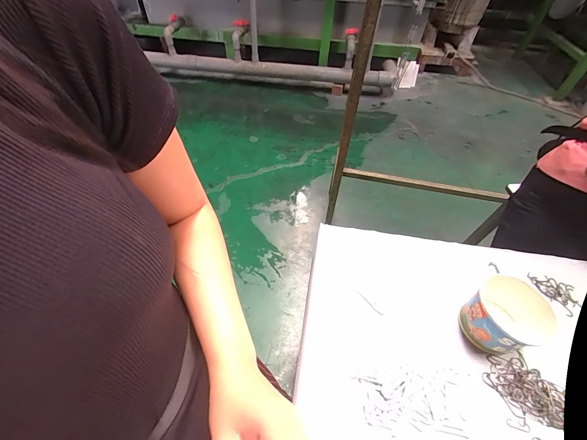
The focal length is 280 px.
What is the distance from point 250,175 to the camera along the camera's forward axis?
1844mm

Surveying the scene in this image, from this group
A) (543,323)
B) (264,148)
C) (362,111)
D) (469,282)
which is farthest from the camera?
(362,111)

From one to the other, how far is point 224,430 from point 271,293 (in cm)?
110.8

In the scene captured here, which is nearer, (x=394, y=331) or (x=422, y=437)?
(x=422, y=437)

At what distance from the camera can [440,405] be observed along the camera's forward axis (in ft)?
1.159

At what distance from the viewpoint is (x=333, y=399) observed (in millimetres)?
356

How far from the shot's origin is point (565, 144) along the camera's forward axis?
0.704 m

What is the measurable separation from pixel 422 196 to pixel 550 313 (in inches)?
49.36

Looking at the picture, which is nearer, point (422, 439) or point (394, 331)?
point (422, 439)

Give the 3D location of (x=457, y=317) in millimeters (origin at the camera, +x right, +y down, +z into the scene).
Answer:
(249, 149, 428)

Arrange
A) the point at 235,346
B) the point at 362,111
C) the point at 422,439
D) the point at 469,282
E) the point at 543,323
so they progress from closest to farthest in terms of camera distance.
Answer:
the point at 235,346
the point at 422,439
the point at 543,323
the point at 469,282
the point at 362,111

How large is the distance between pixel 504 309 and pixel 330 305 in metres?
0.266

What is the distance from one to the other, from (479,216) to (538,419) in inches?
51.58

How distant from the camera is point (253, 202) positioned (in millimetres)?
1664

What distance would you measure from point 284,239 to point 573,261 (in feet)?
3.733

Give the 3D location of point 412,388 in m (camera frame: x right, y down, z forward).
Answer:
(0.153, 0.217, 0.362)

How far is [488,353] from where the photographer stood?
1.306ft

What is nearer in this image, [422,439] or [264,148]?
[422,439]

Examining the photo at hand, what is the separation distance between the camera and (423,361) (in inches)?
15.17

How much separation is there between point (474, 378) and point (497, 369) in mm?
37

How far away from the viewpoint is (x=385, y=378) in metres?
0.367

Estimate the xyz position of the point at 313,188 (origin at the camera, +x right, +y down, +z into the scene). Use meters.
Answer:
(0.128, -0.203, 1.792)

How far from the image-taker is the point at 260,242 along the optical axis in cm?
147.6
